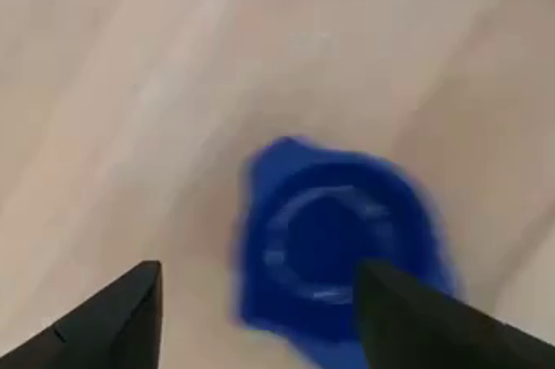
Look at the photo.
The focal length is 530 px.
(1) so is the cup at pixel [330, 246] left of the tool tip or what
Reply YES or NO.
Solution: NO
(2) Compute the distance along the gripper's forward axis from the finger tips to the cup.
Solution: Approximately 2.9cm
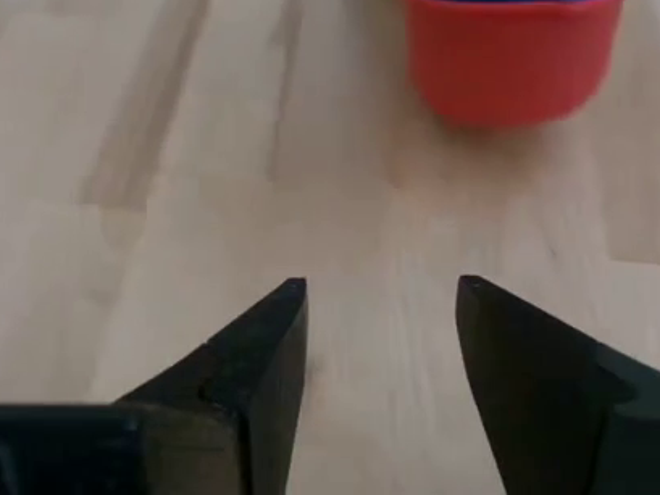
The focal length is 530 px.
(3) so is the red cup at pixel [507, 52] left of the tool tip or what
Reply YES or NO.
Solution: NO
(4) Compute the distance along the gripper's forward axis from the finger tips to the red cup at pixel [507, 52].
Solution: Approximately 9.9cm
